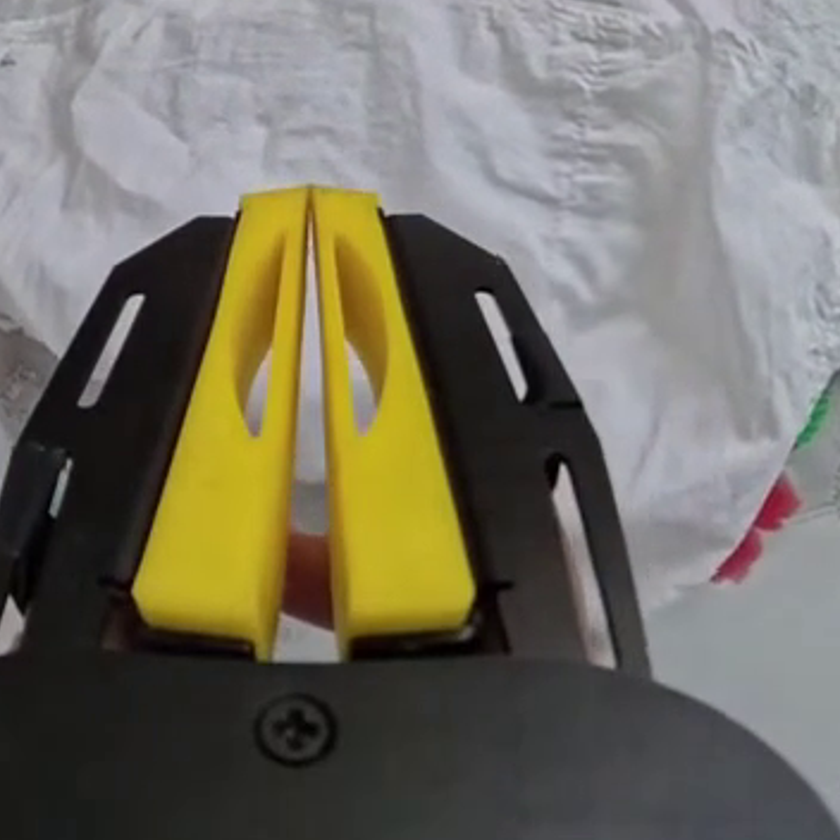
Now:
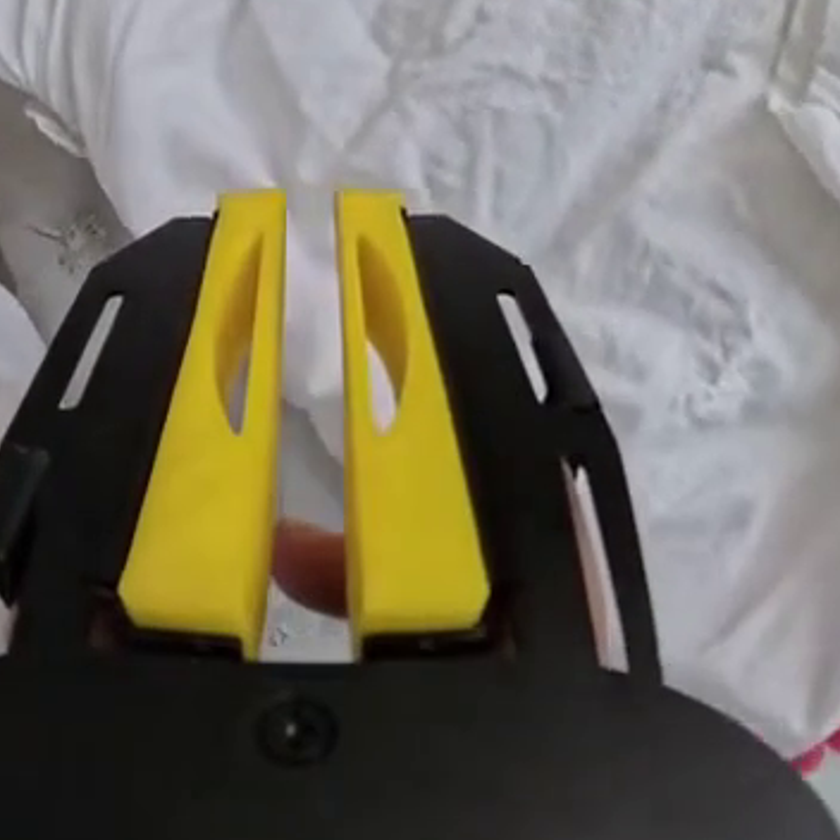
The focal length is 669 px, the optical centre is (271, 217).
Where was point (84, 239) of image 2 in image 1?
[20, 387]
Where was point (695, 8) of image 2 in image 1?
[412, 52]
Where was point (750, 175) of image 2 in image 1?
[487, 153]
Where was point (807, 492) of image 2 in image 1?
[626, 355]
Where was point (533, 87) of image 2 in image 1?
[311, 137]
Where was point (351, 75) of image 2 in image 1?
[181, 190]
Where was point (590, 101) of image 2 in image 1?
[356, 147]
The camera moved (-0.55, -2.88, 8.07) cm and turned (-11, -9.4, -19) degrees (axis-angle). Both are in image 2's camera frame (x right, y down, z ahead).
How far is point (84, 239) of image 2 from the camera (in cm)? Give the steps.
In image 1: (20, 387)
Lens distortion: too large to triangulate
Estimated depth: about 38.4 cm
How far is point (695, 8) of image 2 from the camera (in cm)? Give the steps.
In image 1: (412, 52)
Lens distortion: too large to triangulate
Estimated depth: about 23.2 cm
